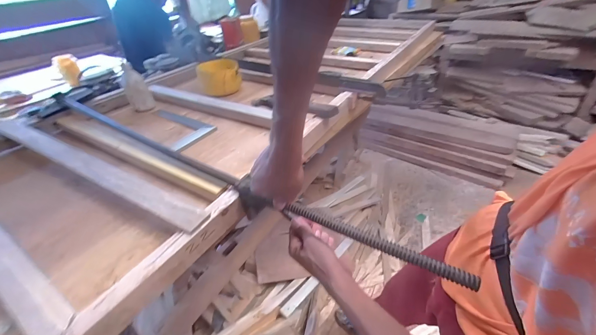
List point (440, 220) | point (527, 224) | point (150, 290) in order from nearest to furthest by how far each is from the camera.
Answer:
point (527, 224)
point (150, 290)
point (440, 220)

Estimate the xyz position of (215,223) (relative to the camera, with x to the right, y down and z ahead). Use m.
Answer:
(-0.141, 0.097, 0.440)

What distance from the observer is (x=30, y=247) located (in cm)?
48.9

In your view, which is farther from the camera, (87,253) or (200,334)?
(200,334)

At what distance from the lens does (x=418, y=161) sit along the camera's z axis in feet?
7.366

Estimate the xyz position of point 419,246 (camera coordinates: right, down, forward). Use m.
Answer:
(0.776, 0.510, 1.637)

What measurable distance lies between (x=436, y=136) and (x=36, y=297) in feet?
7.512

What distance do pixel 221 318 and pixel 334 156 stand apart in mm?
1380

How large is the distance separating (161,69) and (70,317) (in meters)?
1.505

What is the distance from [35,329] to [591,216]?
57.0 cm

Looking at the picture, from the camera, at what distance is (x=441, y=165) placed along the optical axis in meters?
2.118

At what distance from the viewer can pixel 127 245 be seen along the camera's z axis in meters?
0.463

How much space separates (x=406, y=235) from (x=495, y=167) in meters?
0.941

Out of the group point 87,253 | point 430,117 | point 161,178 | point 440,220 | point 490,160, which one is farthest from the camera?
point 430,117

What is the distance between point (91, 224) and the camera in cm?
50.7

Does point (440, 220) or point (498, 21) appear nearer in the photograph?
point (440, 220)

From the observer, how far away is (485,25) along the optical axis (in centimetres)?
216.8

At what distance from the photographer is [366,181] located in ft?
6.741

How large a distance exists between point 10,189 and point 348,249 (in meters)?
1.445

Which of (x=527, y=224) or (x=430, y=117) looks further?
(x=430, y=117)

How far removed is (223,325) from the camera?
3.756ft

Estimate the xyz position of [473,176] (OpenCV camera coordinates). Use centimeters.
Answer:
(139.2, 7.0, 202.3)

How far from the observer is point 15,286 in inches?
13.88
